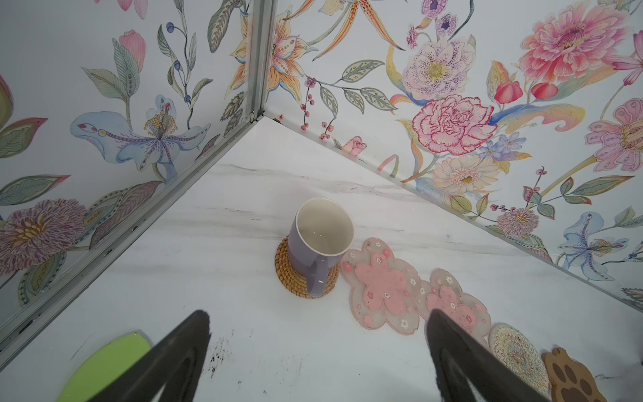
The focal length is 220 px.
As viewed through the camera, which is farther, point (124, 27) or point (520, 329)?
point (520, 329)

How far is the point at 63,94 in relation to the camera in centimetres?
22.9

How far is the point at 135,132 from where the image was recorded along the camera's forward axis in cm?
32.5

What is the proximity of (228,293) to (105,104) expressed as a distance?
26.7 centimetres

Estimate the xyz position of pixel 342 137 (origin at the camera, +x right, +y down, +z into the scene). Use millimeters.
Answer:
(62, -142, 591)

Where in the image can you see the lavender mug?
(319, 236)

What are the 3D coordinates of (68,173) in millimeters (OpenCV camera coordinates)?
(-294, -24, 265)

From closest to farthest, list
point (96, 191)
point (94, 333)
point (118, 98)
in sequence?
1. point (94, 333)
2. point (118, 98)
3. point (96, 191)

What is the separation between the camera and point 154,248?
0.31 meters

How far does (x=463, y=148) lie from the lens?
514 mm

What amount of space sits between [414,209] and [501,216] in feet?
0.84

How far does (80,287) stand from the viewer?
0.874ft

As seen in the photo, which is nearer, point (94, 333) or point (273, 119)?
point (94, 333)

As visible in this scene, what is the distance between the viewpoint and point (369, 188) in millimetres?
525

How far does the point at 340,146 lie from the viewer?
0.61 meters

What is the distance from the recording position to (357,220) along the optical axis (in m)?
0.46

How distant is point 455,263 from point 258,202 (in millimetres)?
418

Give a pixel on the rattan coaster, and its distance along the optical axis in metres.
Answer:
(288,278), 0.342 metres

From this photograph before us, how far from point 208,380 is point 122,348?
97 mm
